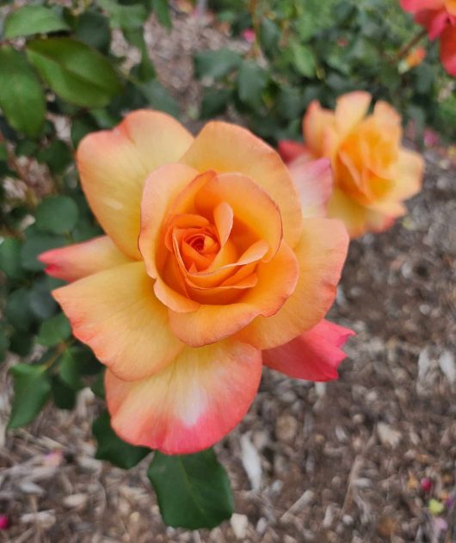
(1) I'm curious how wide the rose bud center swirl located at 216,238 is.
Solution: 45 mm
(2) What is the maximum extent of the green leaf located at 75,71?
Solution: 44 mm
